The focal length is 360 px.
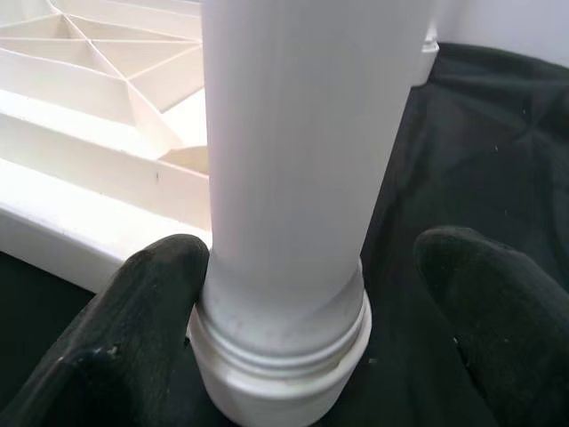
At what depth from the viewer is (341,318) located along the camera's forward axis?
0.292 ft

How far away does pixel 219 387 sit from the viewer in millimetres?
88

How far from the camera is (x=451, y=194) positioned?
0.676ft

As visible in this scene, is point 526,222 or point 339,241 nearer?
point 339,241

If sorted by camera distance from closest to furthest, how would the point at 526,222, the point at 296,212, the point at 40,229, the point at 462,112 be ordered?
the point at 296,212 < the point at 40,229 < the point at 526,222 < the point at 462,112

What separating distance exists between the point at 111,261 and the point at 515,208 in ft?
0.676

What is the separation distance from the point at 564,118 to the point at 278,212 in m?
0.309

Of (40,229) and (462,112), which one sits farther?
(462,112)

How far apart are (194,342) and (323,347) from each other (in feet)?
0.108

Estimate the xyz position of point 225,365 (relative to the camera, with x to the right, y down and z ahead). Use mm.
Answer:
(-14, 37, 85)

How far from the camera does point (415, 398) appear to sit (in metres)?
0.108

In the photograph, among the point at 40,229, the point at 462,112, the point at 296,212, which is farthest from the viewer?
the point at 462,112

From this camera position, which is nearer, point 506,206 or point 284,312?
point 284,312

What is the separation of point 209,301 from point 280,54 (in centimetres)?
5.7

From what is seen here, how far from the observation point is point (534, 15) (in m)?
0.336

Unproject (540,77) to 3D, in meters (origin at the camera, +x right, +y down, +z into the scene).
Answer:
(0.232, -0.119, 0.324)

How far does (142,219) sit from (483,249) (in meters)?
0.124

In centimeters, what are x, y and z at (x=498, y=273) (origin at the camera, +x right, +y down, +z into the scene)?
(4.2, 1.3, 7.1)

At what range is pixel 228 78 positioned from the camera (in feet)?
0.194

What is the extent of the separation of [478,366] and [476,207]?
148mm

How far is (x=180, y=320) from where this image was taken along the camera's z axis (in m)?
0.073

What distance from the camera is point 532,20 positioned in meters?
0.338

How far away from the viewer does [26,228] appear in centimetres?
12.2
